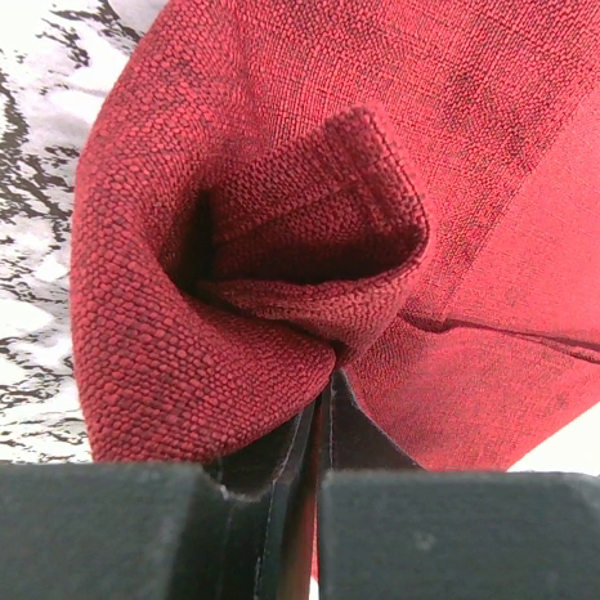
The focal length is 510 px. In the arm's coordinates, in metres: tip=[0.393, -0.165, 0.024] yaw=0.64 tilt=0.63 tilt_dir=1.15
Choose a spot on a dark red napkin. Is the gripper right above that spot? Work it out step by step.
Dark red napkin: at (447, 202)
Spot straight below the gripper: (308, 364)
Error right in the picture ≈ 0.047 m
Error up in the picture ≈ 0.043 m
Picture right, in the arm's axes = (cos(yaw), sin(yaw)) = (cos(0.64), sin(0.64)) = (0.802, 0.597)
Picture up, in the arm's axes = (-sin(yaw), cos(yaw)) = (-0.597, 0.802)
Move = error right × picture right + error up × picture up = 0.047 × (0.802, 0.597) + 0.043 × (-0.597, 0.802) = (0.012, 0.063) m
Target = tip + move = (0.393, -0.165) + (0.012, 0.063) = (0.405, -0.102) m
Length of the move = √(0.012² + 0.063²) = 0.064 m
Lined up (within 0.02 m)? 0.064 ≥ 0.02, so no
